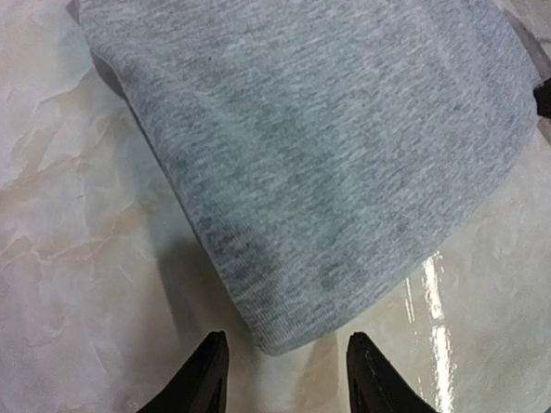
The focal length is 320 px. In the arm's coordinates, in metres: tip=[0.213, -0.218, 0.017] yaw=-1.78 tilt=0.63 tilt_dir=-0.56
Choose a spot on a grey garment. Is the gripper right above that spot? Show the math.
Grey garment: at (331, 114)
Where the gripper would land: (287, 348)
Offset right in the image ≈ 0.017 m
Offset up in the image ≈ 0.080 m
Image right, in the arm's axes = (cos(yaw), sin(yaw)) = (cos(-1.78), sin(-1.78)) = (-0.208, -0.978)
Image up, in the arm's axes = (-sin(yaw), cos(yaw)) = (0.978, -0.208)
Move = offset right × image right + offset up × image up = 0.017 × (-0.208, -0.978) + 0.080 × (0.978, -0.208) = (0.075, -0.033) m
New position = tip + move = (0.213, -0.218) + (0.075, -0.033) = (0.288, -0.251) m
Length of the move = √(0.075² + (-0.033)²) = 0.082 m
Lined up (within 0.02 m)? 0.082 ≥ 0.02, so no
